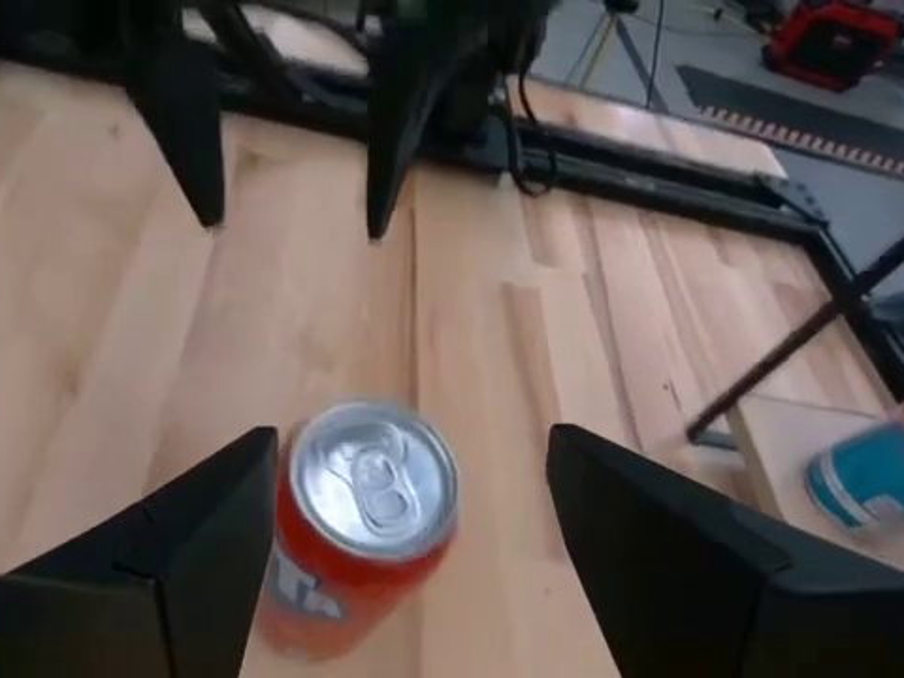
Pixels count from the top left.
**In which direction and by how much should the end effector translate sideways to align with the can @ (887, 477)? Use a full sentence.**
With respect to the gripper tips, the lateral displacement of the can @ (887, 477) is 244 mm right.

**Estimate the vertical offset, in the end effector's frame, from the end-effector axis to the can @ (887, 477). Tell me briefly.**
Go 108 mm down.

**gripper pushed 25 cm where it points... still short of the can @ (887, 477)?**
no

